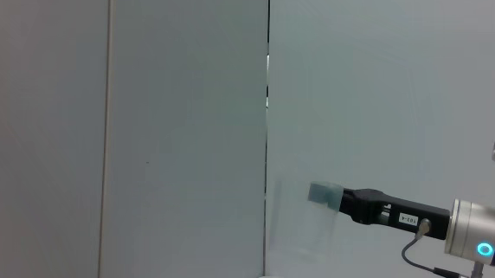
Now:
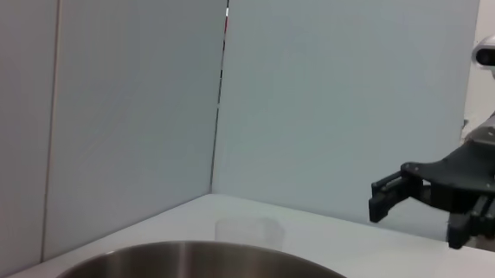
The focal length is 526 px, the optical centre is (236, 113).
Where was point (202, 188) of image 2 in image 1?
[256, 270]
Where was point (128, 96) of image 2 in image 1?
[174, 180]
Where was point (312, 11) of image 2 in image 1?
[348, 89]
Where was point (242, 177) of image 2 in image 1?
[294, 257]
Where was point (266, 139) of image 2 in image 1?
[315, 216]
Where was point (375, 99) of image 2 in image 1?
[419, 169]
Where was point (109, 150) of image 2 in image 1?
[158, 233]
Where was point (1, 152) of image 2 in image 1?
[56, 237]
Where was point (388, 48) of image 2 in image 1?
[426, 117]
